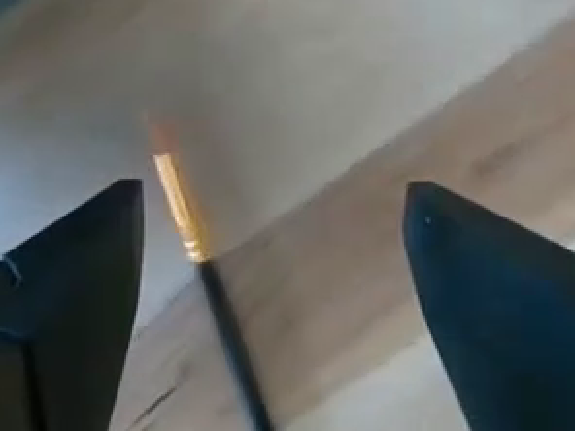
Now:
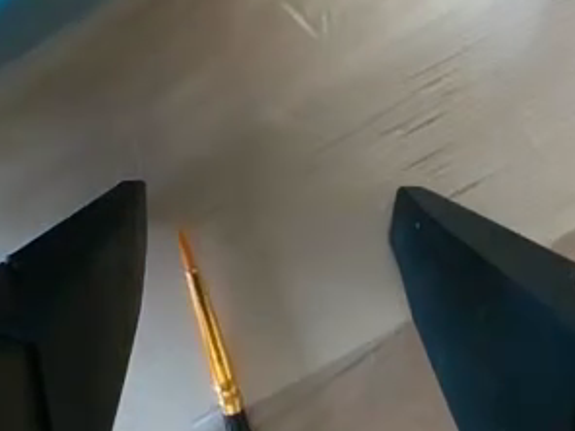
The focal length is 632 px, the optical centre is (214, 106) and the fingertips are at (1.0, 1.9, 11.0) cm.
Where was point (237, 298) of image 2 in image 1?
[202, 171]
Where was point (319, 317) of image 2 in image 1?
[270, 183]
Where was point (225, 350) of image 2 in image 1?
[191, 209]
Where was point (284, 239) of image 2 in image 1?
[233, 124]
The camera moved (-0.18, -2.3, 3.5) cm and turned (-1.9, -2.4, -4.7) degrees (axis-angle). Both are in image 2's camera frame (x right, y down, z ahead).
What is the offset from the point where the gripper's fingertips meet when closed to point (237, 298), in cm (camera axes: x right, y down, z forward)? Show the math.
Match in image 1: (202, 171)
Lens distortion: small
With the camera's turn undone = (202, 171) rotated by (1.9, 2.4, 4.7) degrees = (224, 150)
Shift in y = 150 − 298 = -148 px
Pixels from centre = 150 − 106 = 44 px
Depth = (focal length × move down − pixels from centre × move ahead) / shift = (632 × (-2.3) − 44 × 3.5) / (-148) = (-1453.6 − 154) / (-148) = -1607.6 / (-148) = 10.9 cm
Right of the camera = (x − centre x) × depth / focal length = (237 − 214) × 10.9 / 632 = 0.4 cm
Down from the camera = (y − centre y) × depth / focal length = (298 − 106) × 10.9 / 632 = 3.3 cm
Offset = (right, down, depth) − fingertips = (0.4, 3.3, 10.9) − (1.0, 1.9, 11.0) = (-0.6, 1.4, -0.1) cm
Is that point where the fingertips would close? maybe
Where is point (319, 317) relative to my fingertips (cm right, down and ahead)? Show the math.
Match in image 1: (270, 183)
Lens distortion: small
With the camera's turn undone = (270, 183) rotated by (1.9, 2.4, 4.7) degrees = (291, 168)
Shift in y = 168 − 317 = -149 px
Pixels from centre = 168 − 106 = 62 px
Depth = (focal length × move down − pixels from centre × move ahead) / shift = (632 × (-2.3) − 62 × 3.5) / (-149) = (-1453.6 − 217) / (-149) = -1670.6 / (-149) = 11.2 cm
Right of the camera = (x − centre x) × depth / focal length = (319 − 214) × 11.2 / 632 = 1.9 cm
Down from the camera = (y − centre y) × depth / focal length = (317 − 106) × 11.2 / 632 = 3.7 cm
Offset = (right, down, depth) − fingertips = (1.9, 3.7, 11.2) − (1.0, 1.9, 11.0) = (0.9, 1.8, 0.2) cm
Is that point where the fingertips would close? no
